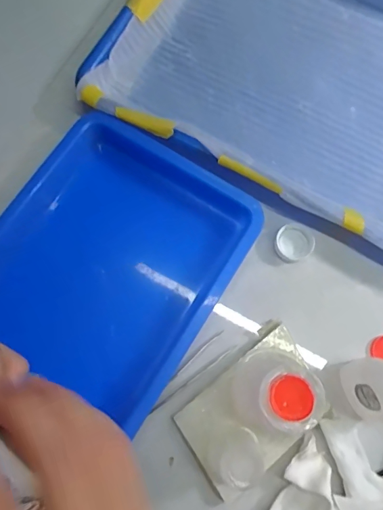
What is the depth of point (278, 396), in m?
0.239
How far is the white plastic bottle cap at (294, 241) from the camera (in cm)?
32.1
